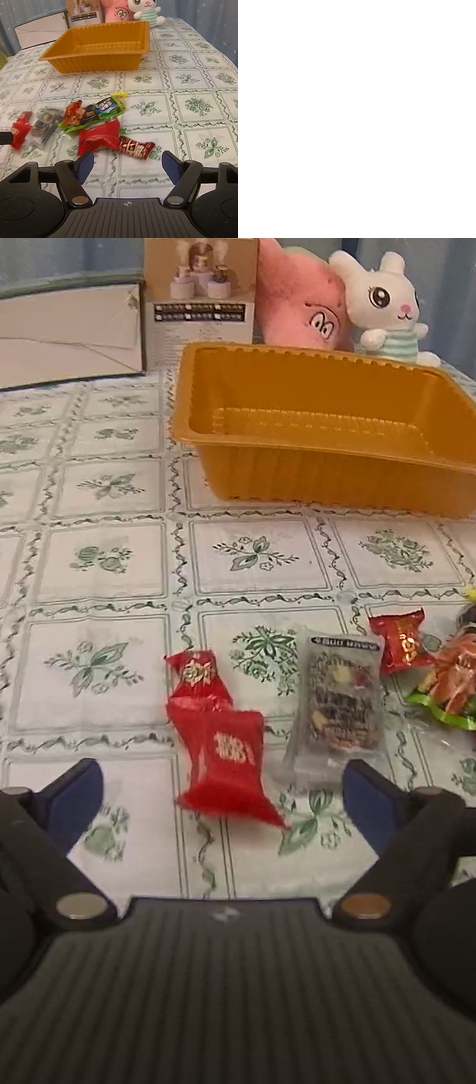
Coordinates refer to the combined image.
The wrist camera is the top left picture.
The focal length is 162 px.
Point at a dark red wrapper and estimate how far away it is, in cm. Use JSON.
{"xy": [136, 147], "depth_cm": 21.7}
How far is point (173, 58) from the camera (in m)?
0.397
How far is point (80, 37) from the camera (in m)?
0.475
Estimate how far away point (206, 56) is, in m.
0.399
